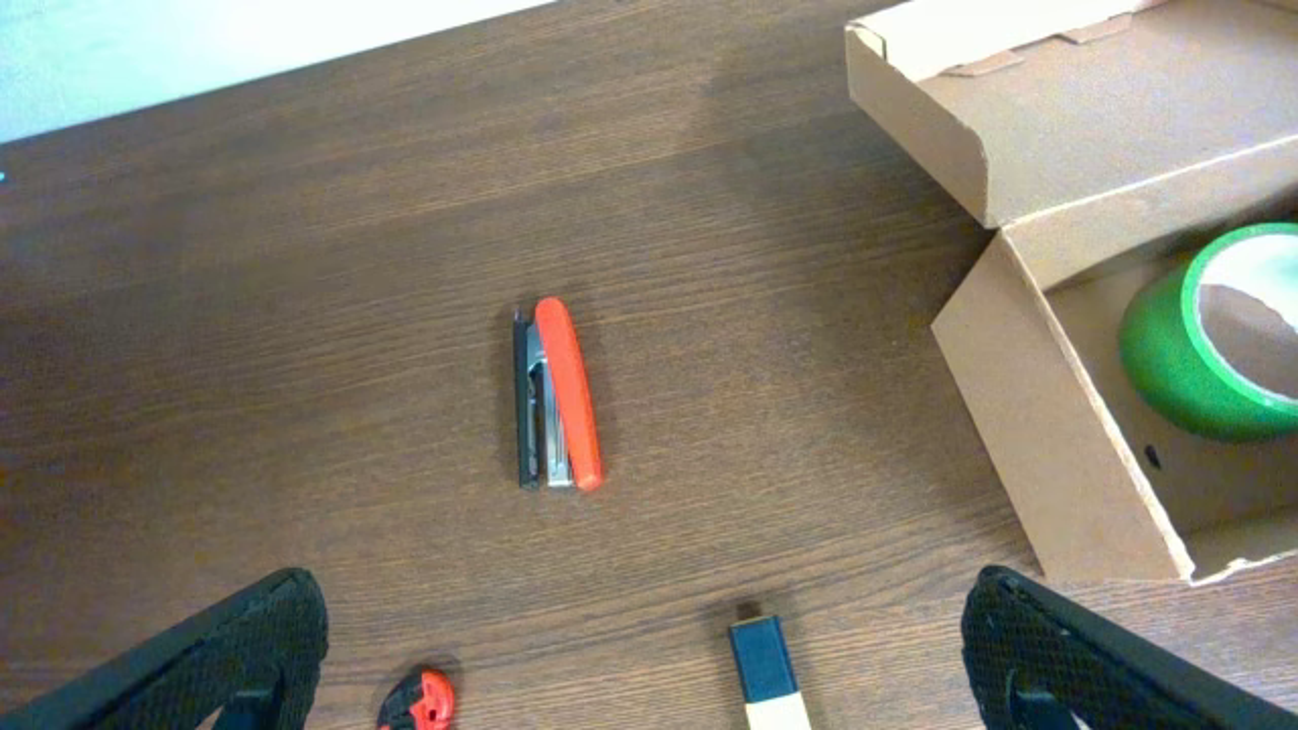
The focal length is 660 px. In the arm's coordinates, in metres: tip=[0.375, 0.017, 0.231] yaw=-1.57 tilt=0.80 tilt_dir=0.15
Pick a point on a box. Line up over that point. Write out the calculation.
Box: pixel (1092, 114)
Spot straight below the gripper: (719, 598)
Error right in the image ≈ 0.175 m
Error up in the image ≈ 0.206 m
Image right, in the arm's axes = (cos(yaw), sin(yaw)) = (cos(-1.57), sin(-1.57)) = (0.001, -1.000)
Image up, in the arm's axes = (-sin(yaw), cos(yaw)) = (1.000, 0.001)
Move = error right · image right + error up · image up = 0.175 · (0.001, -1.000) + 0.206 · (1.000, 0.001) = (0.206, -0.175) m
Goal = tip + move = (0.375, 0.017) + (0.206, -0.175) = (0.581, -0.158) m
Distance to move = √(0.206² + (-0.175)²) = 0.270 m
Already lined up (within 0.02 m)? 0.270 ≥ 0.02, so no
